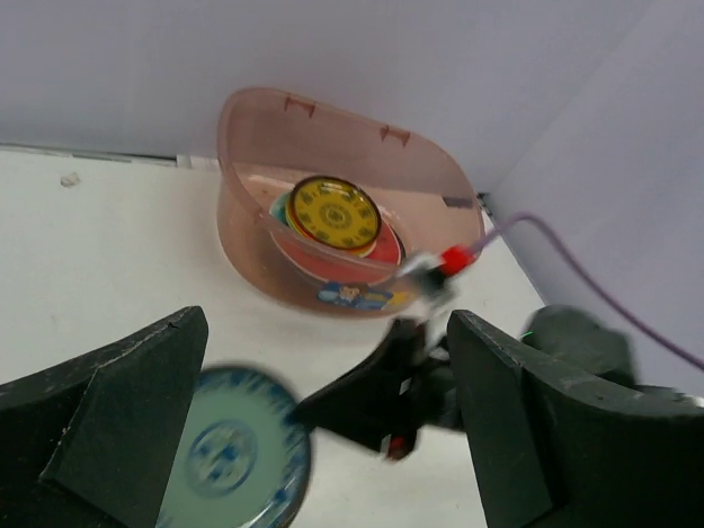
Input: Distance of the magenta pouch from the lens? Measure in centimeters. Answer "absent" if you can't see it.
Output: absent
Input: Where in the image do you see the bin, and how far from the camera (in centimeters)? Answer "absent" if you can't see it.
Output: <241, 209>, 53.1 centimeters
